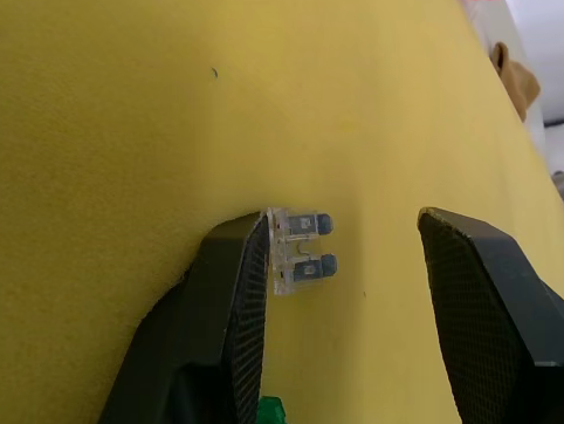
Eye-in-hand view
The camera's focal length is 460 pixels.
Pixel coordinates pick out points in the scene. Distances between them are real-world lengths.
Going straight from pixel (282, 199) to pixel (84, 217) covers 4.9 centimeters.
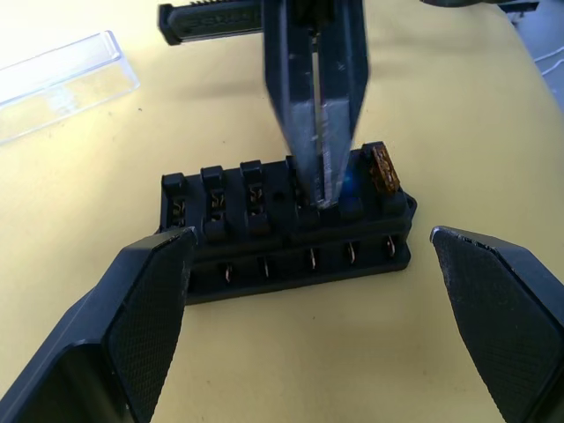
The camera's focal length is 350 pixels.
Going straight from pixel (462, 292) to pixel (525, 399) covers 2.7 centimeters.
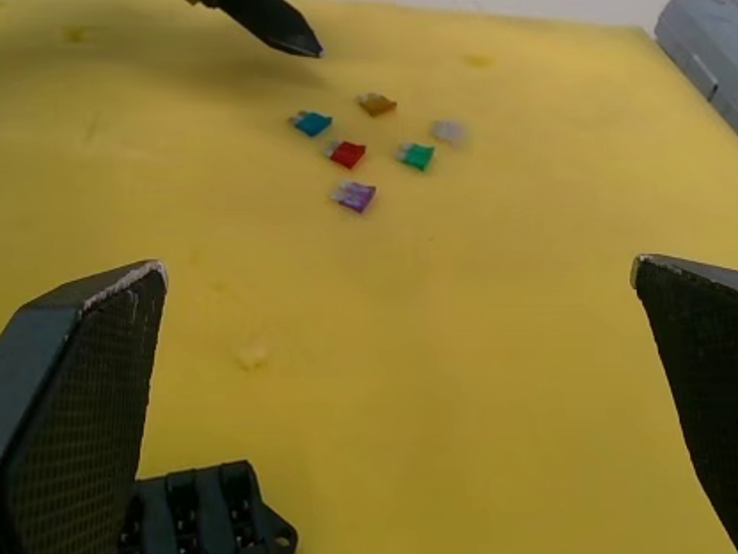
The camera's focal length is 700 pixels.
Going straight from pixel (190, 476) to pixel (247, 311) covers 9.1 centimeters.
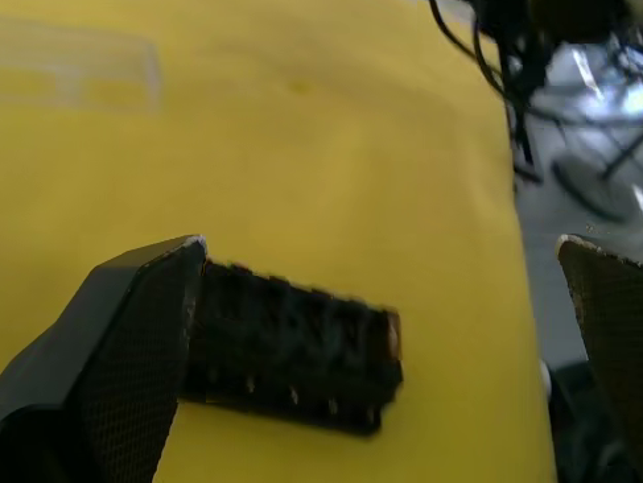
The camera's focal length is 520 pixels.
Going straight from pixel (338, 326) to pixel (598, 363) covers 11.5 centimeters.
